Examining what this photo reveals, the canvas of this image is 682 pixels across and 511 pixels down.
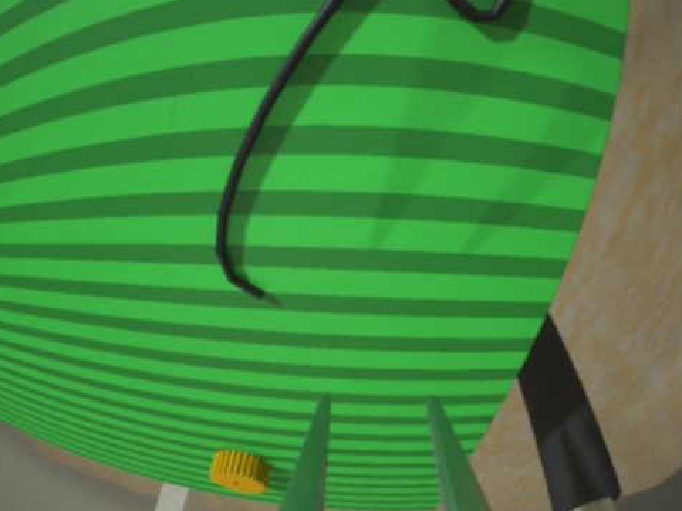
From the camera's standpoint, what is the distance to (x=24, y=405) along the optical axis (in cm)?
27.4

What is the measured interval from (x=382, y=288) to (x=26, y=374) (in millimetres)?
323

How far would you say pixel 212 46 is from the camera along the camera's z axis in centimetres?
9.8

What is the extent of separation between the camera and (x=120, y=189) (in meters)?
0.127

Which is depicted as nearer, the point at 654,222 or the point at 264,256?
the point at 264,256

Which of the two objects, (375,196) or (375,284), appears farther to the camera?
(375,284)

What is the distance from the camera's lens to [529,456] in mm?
2123

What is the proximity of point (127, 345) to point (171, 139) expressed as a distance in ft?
0.427

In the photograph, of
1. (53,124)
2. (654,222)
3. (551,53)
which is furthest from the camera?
(654,222)

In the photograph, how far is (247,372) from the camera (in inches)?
7.21

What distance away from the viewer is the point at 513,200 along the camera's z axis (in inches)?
4.70

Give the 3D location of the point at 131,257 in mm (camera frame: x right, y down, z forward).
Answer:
(-94, 0, 146)

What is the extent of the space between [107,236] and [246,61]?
0.099 metres

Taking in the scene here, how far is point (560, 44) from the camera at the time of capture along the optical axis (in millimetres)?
87

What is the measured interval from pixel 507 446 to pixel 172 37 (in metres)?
2.619

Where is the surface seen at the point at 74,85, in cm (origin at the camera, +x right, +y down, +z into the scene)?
(-10.1, -6.6, 10.3)

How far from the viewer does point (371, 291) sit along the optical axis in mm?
146
